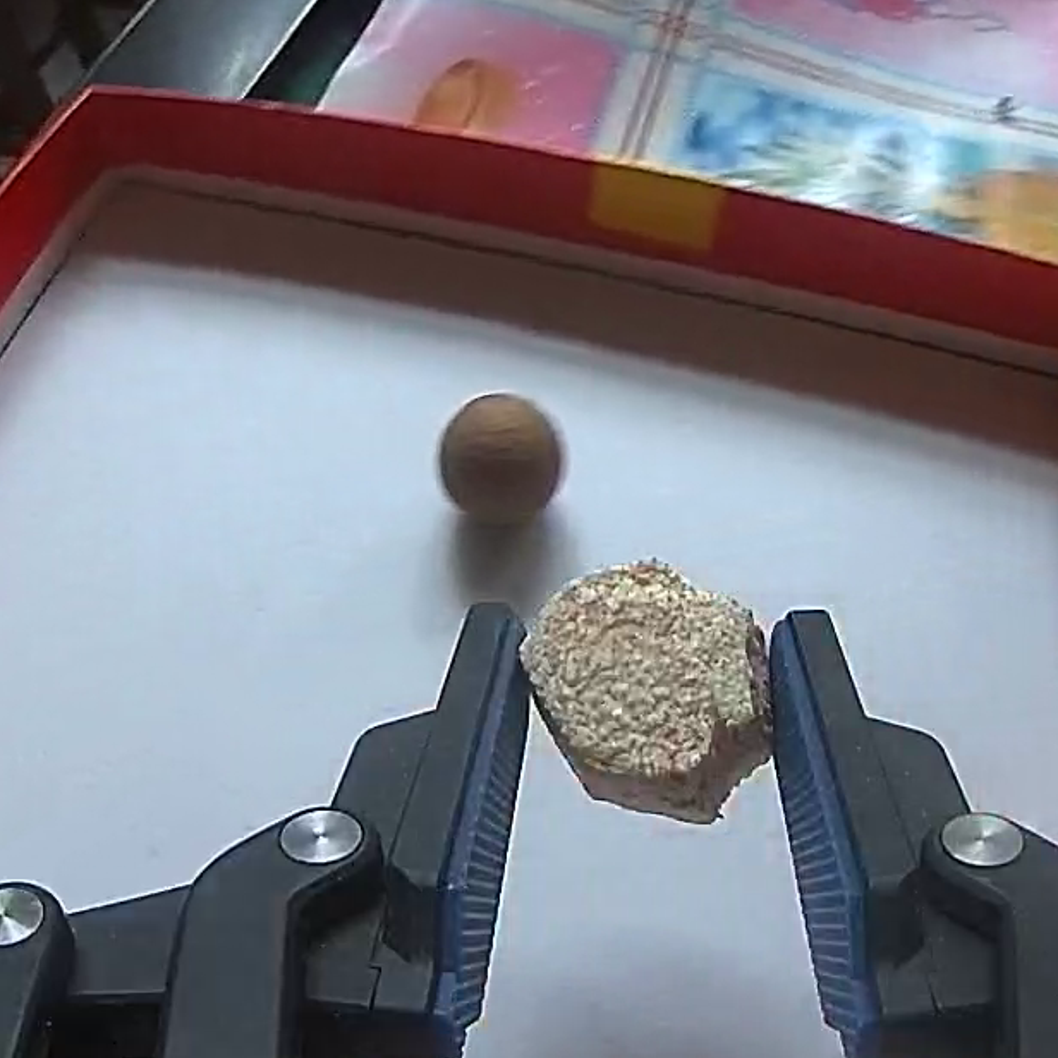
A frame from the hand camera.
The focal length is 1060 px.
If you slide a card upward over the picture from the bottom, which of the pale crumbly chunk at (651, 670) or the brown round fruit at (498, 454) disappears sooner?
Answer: The pale crumbly chunk
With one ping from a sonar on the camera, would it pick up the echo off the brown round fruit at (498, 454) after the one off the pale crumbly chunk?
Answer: Yes
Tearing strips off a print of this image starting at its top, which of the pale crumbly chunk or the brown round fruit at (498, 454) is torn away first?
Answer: The brown round fruit
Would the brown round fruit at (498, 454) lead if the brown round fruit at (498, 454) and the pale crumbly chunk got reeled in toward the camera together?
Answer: No
